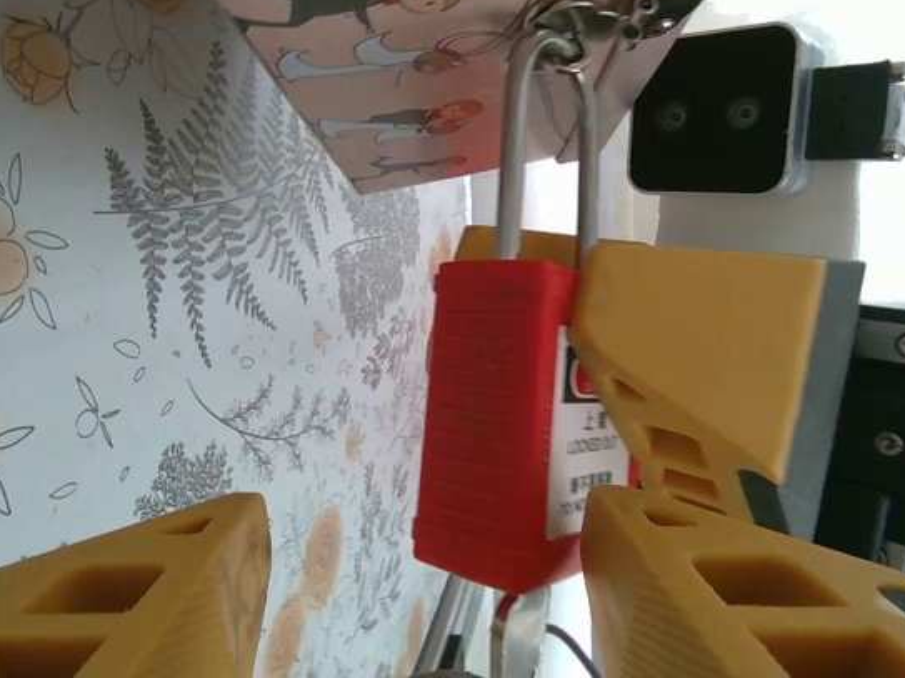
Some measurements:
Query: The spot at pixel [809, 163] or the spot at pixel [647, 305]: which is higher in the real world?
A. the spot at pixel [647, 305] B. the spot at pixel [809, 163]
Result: B. the spot at pixel [809, 163]
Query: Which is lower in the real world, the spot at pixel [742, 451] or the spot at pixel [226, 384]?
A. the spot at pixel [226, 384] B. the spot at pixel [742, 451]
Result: A. the spot at pixel [226, 384]
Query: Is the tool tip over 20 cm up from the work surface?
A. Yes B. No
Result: B. No
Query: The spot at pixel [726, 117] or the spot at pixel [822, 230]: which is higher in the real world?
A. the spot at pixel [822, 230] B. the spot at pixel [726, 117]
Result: A. the spot at pixel [822, 230]
